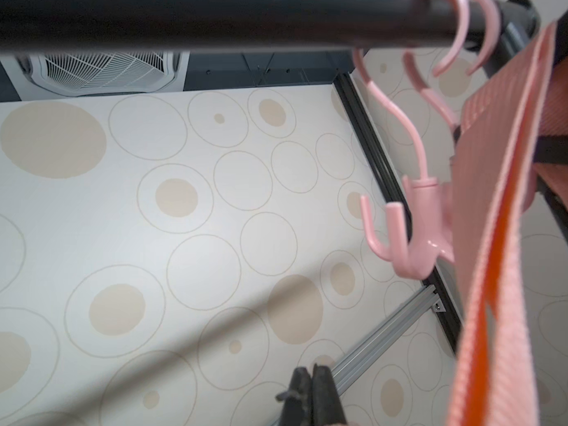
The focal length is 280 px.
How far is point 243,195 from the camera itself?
478 mm

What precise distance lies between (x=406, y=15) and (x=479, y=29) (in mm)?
60

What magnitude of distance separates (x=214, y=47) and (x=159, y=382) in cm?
39.5

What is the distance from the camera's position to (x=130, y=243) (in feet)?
1.28

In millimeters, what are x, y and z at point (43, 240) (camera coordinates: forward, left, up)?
(354, 280, -32)

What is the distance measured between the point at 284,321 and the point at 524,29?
0.42 meters

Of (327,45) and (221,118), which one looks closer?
(327,45)

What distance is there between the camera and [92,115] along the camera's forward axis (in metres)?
0.42

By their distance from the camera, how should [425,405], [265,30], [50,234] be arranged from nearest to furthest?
[265,30], [50,234], [425,405]

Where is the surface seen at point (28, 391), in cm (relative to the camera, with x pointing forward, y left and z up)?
(31.1, 26.5, -17.6)

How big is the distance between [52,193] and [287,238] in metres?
0.32

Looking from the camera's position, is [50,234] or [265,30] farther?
[50,234]

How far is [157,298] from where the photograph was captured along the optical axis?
0.38 metres

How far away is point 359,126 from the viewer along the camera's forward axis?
0.63m

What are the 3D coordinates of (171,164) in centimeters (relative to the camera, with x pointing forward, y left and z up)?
(44.3, 16.9, 6.8)

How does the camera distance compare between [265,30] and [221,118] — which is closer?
[265,30]

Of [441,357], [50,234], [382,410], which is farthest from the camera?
[441,357]

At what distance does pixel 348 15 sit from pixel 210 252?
38.3cm

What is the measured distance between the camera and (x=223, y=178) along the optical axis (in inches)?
18.62

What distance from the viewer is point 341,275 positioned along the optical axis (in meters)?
0.51

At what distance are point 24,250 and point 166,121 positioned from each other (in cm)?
23.7

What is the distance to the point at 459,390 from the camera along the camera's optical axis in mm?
54

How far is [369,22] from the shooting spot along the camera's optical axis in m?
0.09
